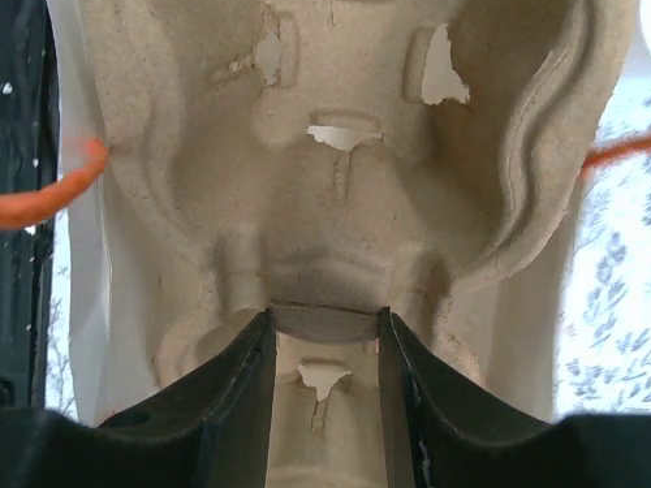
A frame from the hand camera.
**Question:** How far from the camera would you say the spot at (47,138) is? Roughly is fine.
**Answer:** 37 cm.

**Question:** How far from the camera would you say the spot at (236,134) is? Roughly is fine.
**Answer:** 15 cm.

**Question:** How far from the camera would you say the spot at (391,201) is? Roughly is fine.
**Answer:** 15 cm.

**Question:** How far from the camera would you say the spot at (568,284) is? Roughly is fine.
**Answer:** 43 cm.

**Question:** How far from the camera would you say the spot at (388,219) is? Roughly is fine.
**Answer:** 14 cm.

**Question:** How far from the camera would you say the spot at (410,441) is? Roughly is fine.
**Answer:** 9 cm.

